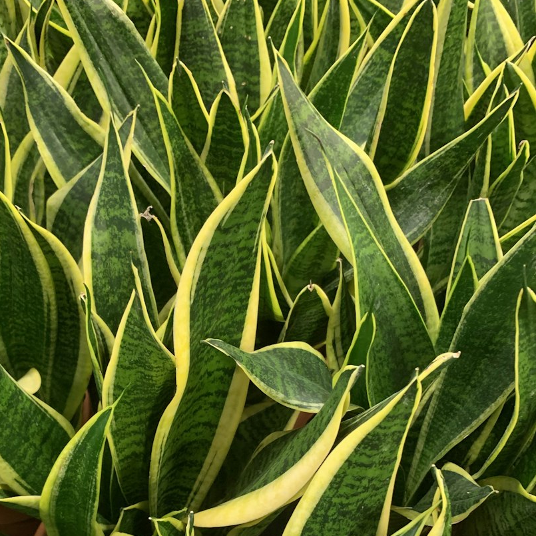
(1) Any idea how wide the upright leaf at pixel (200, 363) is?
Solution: 53 mm
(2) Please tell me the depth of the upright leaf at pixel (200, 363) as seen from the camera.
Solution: 773 mm
